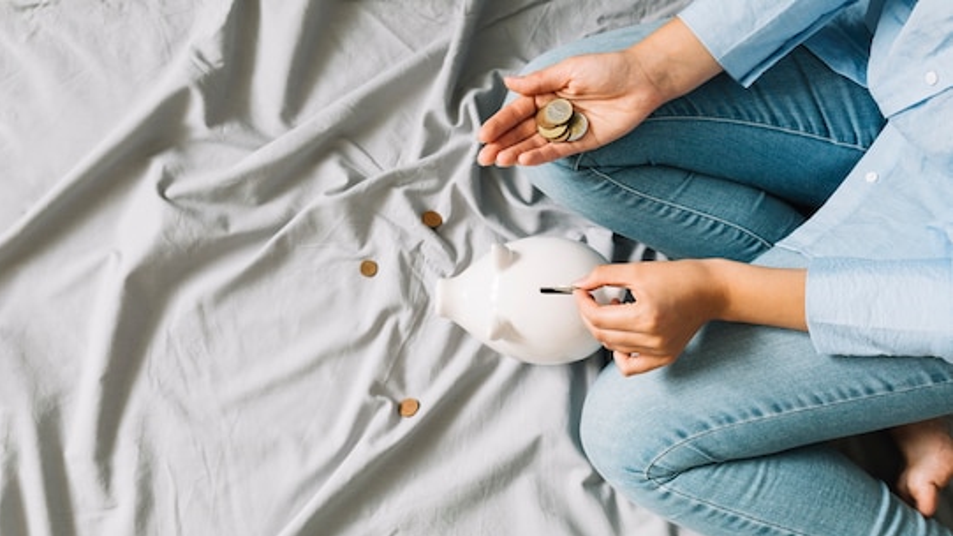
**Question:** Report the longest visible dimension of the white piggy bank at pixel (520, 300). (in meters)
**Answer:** 0.15 m

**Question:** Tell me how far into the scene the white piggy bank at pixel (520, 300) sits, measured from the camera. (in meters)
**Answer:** 1.20 m

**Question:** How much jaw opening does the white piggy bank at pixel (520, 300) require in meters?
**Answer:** 0.10 m

